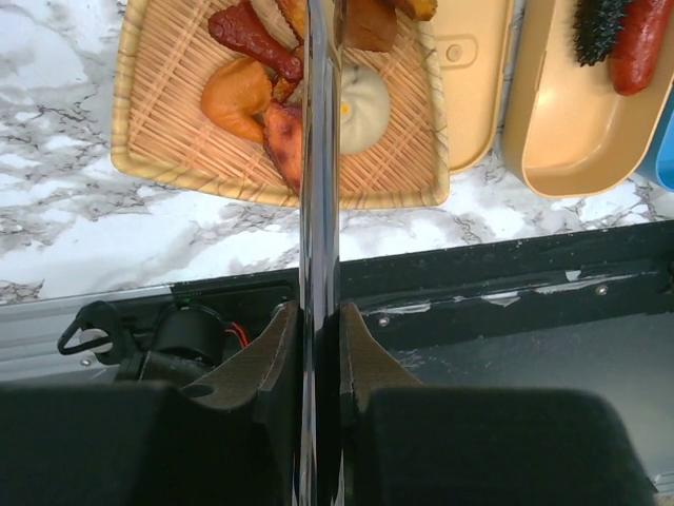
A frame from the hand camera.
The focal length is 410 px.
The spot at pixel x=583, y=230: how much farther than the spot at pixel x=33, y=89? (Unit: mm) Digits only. 123
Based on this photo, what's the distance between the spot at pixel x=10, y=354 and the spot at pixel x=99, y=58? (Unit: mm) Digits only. 302
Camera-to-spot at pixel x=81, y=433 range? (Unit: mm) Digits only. 31
